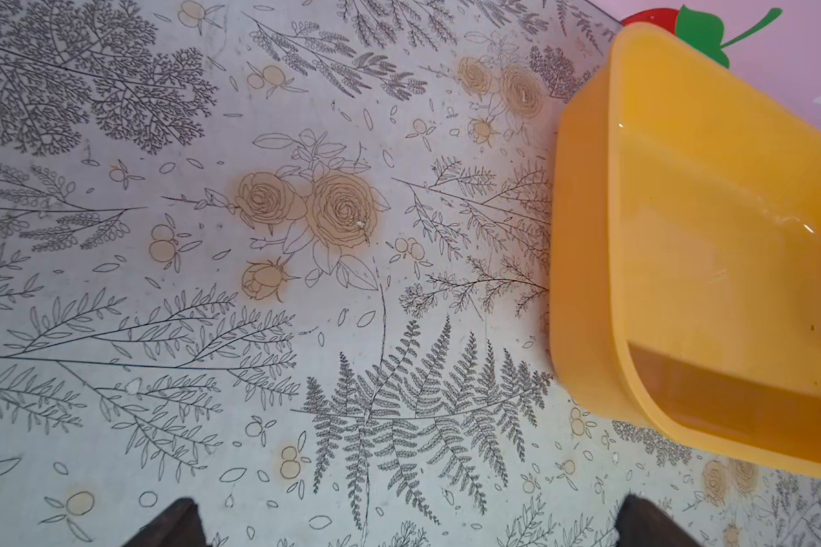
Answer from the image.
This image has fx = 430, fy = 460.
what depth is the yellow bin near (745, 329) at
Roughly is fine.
about 359 mm
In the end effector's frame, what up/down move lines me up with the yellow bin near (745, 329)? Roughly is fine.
down 120 mm
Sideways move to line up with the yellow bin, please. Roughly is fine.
right 271 mm
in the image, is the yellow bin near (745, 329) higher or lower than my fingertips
higher
